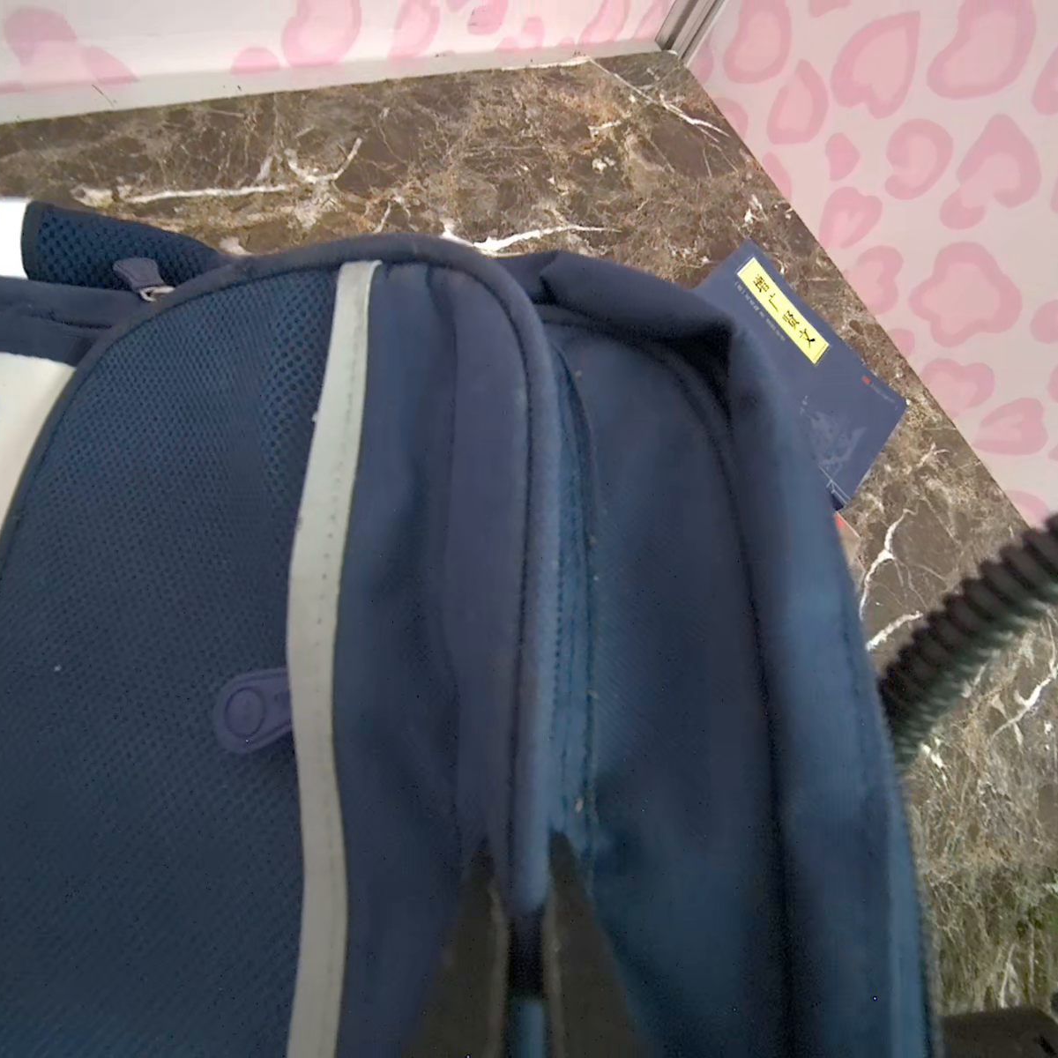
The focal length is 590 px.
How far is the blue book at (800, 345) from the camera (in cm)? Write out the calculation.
Actual span ≈ 19.3 cm
Edge pixels: (738, 248), (874, 459)
Span in the image = √((874 − 738)² + (459 − 248)²) = 251 px
Depth = focal length × actual span ÷ span in the image = 590 × 19.3 ÷ 251 = 45.4 cm
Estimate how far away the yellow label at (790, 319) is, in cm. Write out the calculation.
Actual span ≈ 9.4 cm
Edge pixels: (744, 265), (821, 356)
Span in the image = √((821 − 744)² + (356 − 265)²) = 119 px
Depth = focal length × actual span ÷ span in the image = 590 × 9.4 ÷ 119 = 46.6 cm
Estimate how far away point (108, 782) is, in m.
0.127
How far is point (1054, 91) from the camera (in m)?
0.469
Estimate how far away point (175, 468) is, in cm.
14.6
